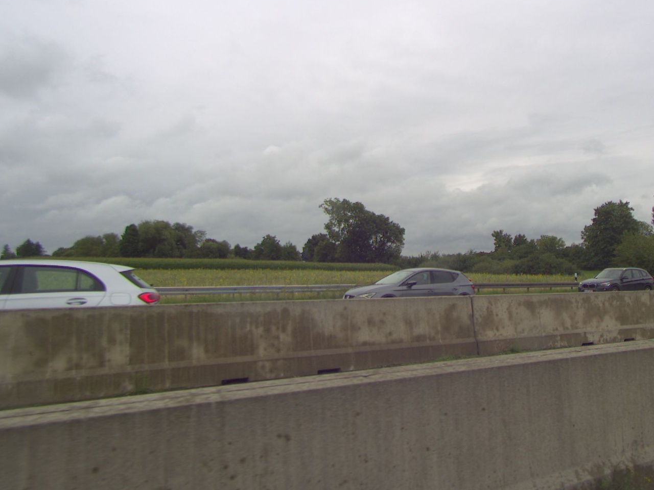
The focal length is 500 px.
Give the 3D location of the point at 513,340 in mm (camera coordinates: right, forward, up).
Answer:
(2897, 7522, -1425)

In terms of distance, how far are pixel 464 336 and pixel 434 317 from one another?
1.95 feet

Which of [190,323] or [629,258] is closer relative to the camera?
[190,323]

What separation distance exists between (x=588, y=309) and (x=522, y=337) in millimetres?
1770

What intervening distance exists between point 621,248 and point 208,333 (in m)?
83.1

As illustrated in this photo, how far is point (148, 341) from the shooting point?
222 inches

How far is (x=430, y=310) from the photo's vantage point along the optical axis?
7.15 m

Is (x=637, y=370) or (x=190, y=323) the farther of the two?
(x=190, y=323)

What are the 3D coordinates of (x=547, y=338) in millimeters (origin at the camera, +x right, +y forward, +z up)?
(3622, 7870, -1468)

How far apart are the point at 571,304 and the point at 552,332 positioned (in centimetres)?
80

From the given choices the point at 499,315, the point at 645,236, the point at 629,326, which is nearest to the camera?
the point at 499,315

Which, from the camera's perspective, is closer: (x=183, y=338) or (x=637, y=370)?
(x=637, y=370)

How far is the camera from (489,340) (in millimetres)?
7395

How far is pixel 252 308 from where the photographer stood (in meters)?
6.17

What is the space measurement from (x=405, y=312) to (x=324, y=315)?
121 cm

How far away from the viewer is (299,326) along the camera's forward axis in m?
6.35

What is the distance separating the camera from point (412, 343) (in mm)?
6904

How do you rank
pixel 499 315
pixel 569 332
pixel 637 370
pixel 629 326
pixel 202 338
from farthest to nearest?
pixel 629 326, pixel 569 332, pixel 499 315, pixel 202 338, pixel 637 370

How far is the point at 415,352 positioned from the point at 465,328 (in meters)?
1.00

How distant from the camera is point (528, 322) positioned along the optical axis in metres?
7.84

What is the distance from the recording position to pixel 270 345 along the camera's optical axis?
6.18 metres

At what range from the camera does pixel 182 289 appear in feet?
24.4

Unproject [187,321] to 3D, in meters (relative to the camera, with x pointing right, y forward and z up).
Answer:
(-1.54, 5.87, -0.83)
